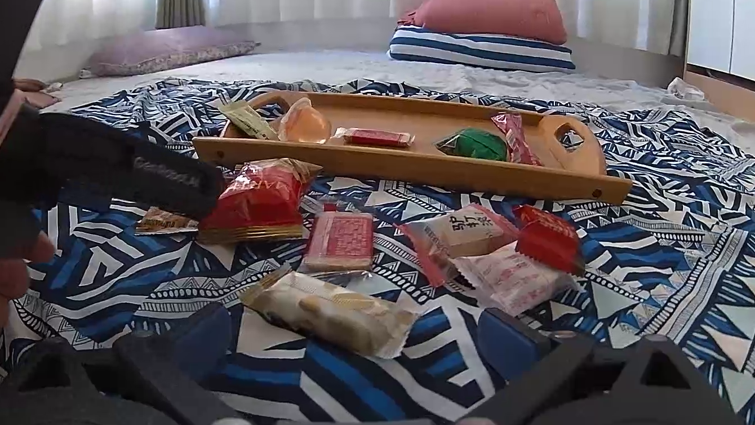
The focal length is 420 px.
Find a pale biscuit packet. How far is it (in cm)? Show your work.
Position in the image: (332, 310)
Endpoints: (317, 337), (337, 285)
Apparent size = √((337 − 317)² + (337 − 285)²) = 56 px
Real size ≈ 2.4 cm
Depth = focal length × real size / apparent size = 420 × 2.4 / 56 = 18.0 cm
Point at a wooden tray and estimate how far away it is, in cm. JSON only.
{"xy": [473, 178], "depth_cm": 31.9}
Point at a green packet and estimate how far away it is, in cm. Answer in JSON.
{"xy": [476, 144], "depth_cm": 34.5}
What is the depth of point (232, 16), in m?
1.789
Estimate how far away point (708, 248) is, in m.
0.225
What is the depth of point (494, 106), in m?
0.577
